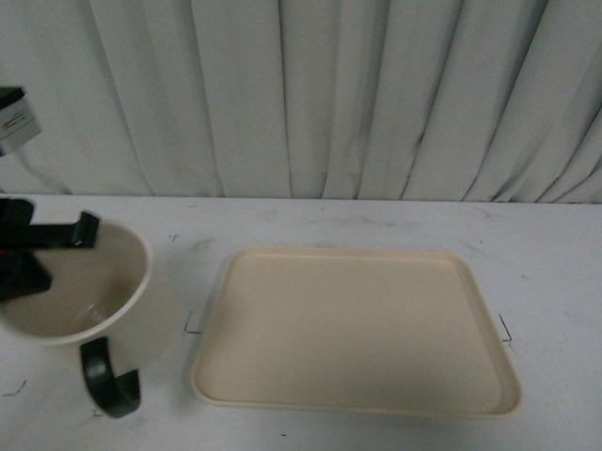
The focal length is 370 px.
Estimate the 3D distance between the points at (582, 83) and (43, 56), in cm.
67.1
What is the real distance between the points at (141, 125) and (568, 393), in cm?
57.6
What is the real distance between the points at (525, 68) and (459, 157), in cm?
13.0
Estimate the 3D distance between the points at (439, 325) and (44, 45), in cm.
54.2
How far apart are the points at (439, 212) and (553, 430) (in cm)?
32.1
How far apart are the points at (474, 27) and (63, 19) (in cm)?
47.3
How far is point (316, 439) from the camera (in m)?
0.312
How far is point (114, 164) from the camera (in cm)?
52.9
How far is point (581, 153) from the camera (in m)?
0.527
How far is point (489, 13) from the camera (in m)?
0.398
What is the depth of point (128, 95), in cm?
44.8
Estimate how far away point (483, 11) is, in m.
0.400
